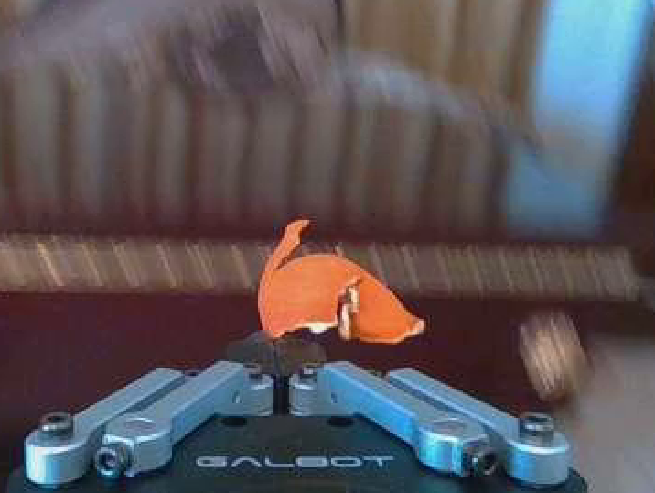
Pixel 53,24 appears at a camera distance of 176cm.
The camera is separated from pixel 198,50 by 163cm.
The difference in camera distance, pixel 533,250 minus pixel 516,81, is -222cm.
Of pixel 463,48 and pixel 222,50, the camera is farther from pixel 463,48.
